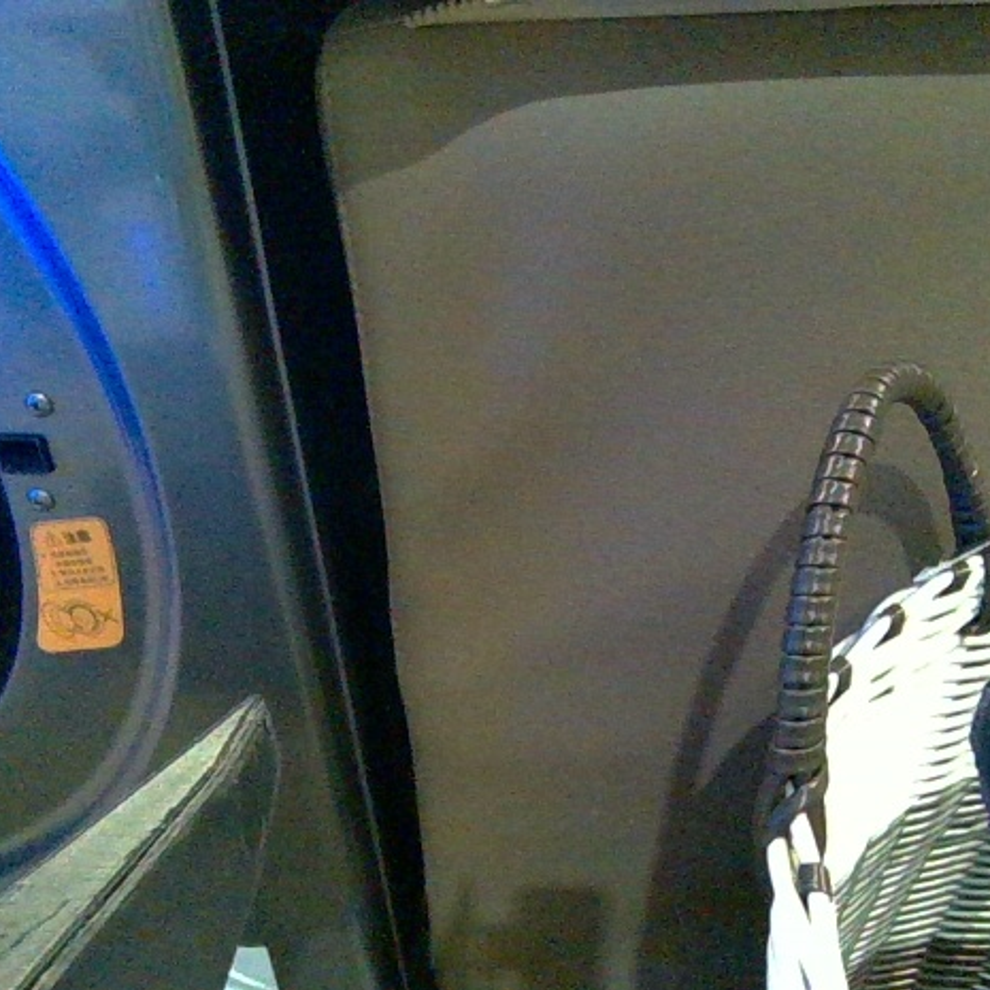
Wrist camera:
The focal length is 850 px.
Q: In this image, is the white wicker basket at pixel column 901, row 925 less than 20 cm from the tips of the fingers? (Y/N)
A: N
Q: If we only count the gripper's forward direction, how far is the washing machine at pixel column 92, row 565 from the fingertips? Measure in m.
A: The axial distance from the jaws to the washing machine at pixel column 92, row 565 is 0.206 m.
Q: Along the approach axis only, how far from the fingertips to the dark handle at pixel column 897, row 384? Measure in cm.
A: Along where the gripper points, the separation between its tips and the dark handle at pixel column 897, row 384 is 14.0 cm.
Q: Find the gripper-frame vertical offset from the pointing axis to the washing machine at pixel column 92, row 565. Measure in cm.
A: In the end effector's frame, the vertical correction needed to align with the washing machine at pixel column 92, row 565 is 11.4 cm down.
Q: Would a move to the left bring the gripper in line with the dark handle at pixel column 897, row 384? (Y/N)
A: N
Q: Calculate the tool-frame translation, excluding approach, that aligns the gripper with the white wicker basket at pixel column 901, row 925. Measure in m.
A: Aligning the claw with the white wicker basket at pixel column 901, row 925 in the gripper's frame takes 0.186 m right and 0.339 m down.
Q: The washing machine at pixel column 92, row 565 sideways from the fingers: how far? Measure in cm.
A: The lateral offset of the washing machine at pixel column 92, row 565 from the gripper fingertips is 18.5 cm left.
